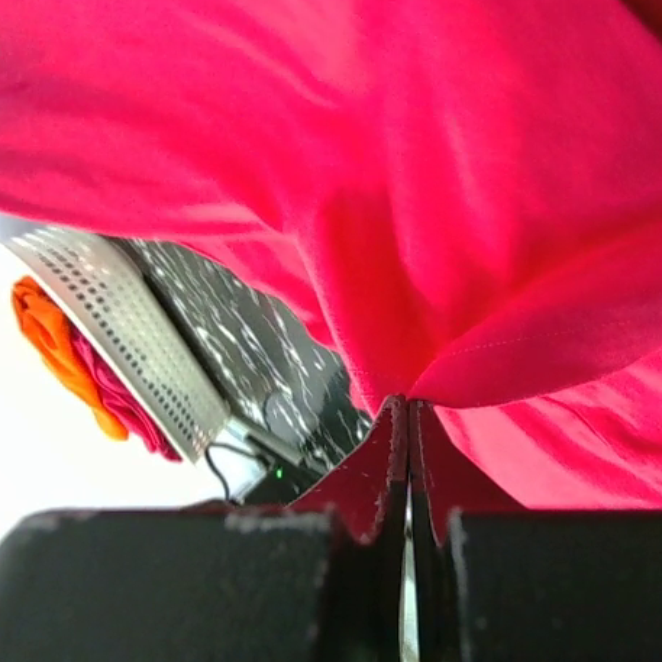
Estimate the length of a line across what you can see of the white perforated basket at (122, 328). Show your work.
Actual span ≈ 8.4 cm
Opposite edges: (99, 354), (159, 304)
Apparent span = sqrt((159 - 99)^2 + (354 - 304)^2) = 78 px
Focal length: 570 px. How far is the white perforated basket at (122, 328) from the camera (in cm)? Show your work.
Depth = focal length * actual span / apparent span = 570 * 8.4 / 78 = 61.4 cm
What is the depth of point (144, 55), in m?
0.278
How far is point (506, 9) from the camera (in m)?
0.142
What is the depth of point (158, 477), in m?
0.950
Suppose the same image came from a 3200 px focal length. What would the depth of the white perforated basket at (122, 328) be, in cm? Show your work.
Depth = focal length * actual span / apparent span = 3200 * 8.4 / 78 = 344.6 cm
